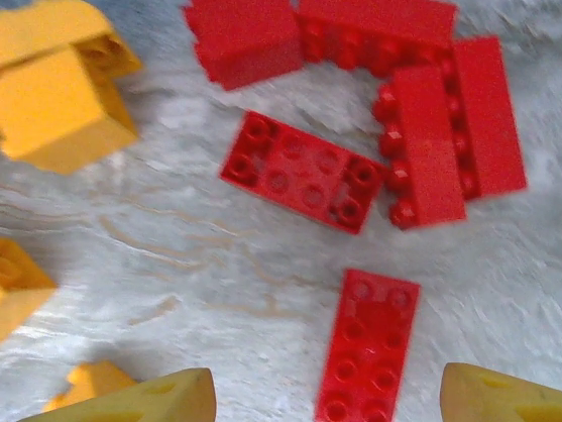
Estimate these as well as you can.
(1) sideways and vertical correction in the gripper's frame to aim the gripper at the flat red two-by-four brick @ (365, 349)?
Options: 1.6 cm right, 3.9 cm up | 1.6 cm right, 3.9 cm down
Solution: 1.6 cm right, 3.9 cm down
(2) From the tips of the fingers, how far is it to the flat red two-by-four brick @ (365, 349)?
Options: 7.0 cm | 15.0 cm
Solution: 7.0 cm
